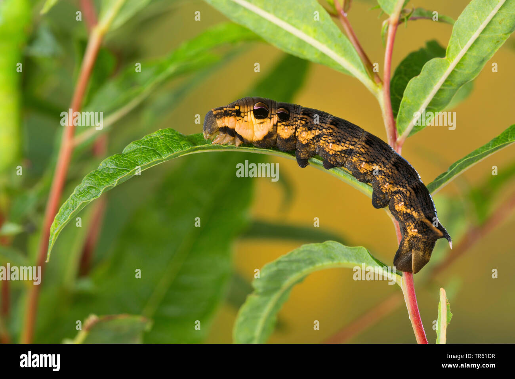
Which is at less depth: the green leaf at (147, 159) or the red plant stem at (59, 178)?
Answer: The green leaf.
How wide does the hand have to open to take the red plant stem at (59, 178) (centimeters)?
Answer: Approx. 0.3 centimeters.
